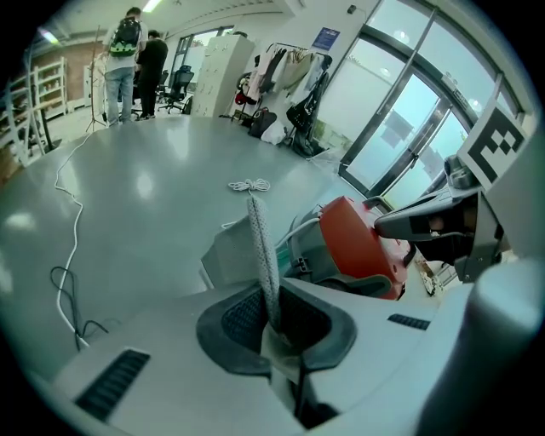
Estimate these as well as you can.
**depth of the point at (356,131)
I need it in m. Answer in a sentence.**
I'd estimate 1.750 metres.

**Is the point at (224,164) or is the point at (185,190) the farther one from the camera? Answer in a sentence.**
I think the point at (224,164).

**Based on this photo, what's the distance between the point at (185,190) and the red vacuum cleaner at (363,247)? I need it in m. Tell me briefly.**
Best guess: 0.748 metres.

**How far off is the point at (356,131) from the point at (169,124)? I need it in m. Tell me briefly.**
Approximately 2.726 metres.

